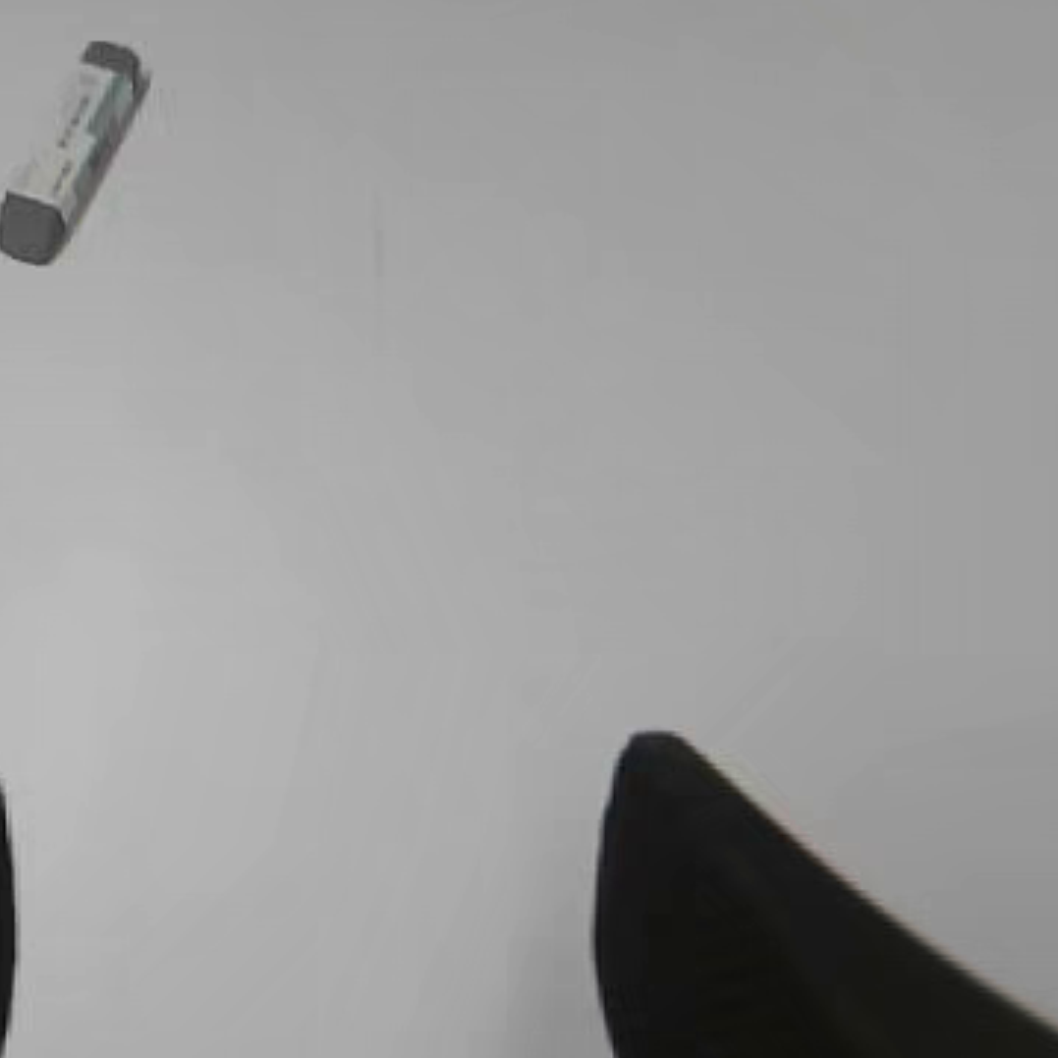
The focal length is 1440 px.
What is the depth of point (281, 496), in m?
0.348
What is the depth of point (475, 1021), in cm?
30.2
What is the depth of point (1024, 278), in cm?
36.0
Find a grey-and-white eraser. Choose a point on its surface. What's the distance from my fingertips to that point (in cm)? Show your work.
Where the fingertips would meet: at (309, 857), depth ≈ 12.1 cm
Grey-and-white eraser: at (54, 187), depth ≈ 37.2 cm
Ahead = object depth - fingertip depth = 37.2 - 12.1 = 25.1 cm
Right of the fingertips ≈ -6.8 cm
Down from the fingertips ≈ -12.0 cm
Distance = √(ahead² + right² + down²) = √(25.1² + (-6.8)² + (-12.0)²) = 28.6 cm
